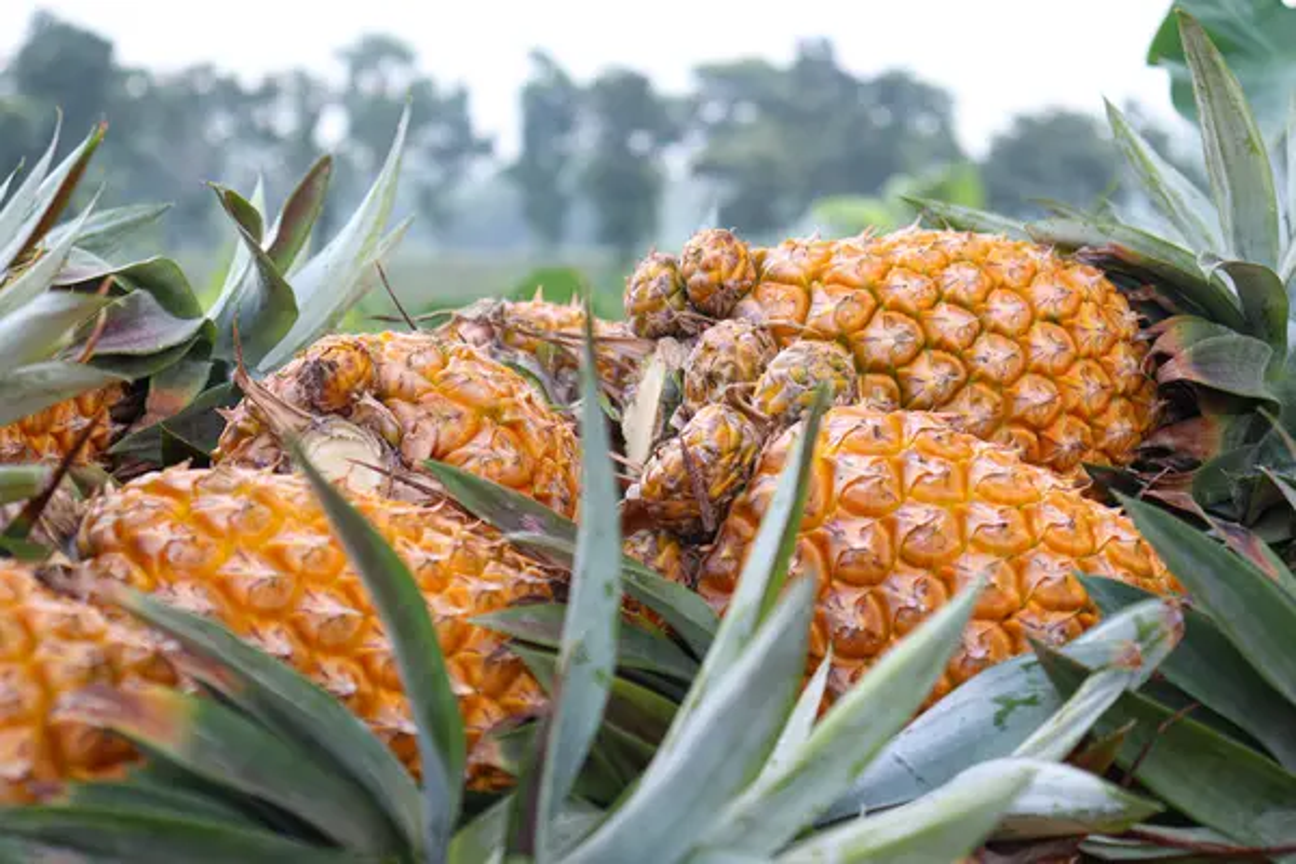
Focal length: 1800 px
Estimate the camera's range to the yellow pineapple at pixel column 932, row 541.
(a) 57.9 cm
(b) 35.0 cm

a

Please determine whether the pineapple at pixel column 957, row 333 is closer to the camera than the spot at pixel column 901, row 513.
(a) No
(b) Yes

a

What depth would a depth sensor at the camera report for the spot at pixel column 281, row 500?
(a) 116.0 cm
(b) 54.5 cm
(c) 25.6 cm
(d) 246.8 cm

b

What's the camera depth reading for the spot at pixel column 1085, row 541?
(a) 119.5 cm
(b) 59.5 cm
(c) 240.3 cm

b

